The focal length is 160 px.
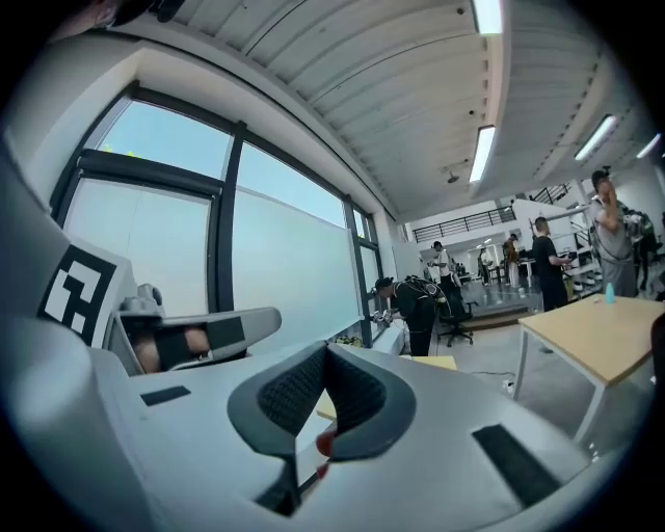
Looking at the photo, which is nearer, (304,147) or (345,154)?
(304,147)

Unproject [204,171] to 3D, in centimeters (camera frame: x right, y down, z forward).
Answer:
(-79.3, -60.0, 75.3)

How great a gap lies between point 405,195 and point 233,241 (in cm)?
326.2

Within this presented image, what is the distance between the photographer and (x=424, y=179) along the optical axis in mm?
2342

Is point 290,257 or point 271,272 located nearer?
point 271,272

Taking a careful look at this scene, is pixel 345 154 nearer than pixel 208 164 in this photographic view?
No

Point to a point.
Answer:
(324, 346)

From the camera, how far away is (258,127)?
1006 mm

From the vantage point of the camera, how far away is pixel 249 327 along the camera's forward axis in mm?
105

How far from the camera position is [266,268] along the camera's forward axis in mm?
1049

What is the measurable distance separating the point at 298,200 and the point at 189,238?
1.066m

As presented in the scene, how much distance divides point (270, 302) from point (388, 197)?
9.860ft

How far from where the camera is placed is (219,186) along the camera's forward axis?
77.8 cm

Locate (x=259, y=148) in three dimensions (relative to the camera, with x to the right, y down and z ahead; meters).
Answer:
(-0.611, -1.041, 1.125)

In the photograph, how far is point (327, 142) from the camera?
140.4 cm

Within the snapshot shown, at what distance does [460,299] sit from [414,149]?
2.696 metres

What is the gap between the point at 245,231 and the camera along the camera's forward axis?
959 millimetres

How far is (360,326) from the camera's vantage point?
2026 millimetres
